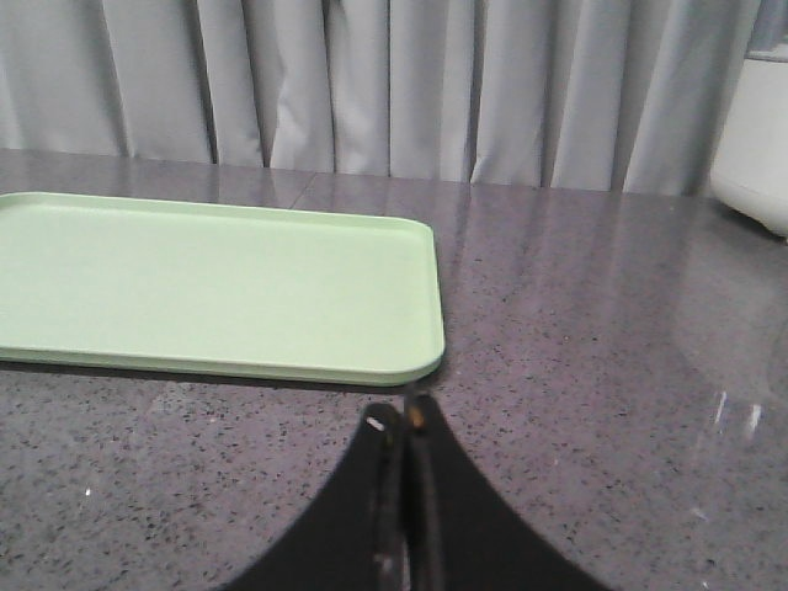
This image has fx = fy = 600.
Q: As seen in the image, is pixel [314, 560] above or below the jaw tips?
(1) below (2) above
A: (1)
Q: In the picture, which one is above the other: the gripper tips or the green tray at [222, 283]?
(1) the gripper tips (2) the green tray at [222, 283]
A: (2)
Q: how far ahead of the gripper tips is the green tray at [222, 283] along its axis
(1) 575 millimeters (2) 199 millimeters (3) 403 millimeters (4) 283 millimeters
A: (4)
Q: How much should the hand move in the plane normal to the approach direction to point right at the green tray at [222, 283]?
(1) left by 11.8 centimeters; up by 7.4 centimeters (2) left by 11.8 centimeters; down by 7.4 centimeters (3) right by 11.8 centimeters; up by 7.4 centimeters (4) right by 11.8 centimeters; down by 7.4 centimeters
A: (2)
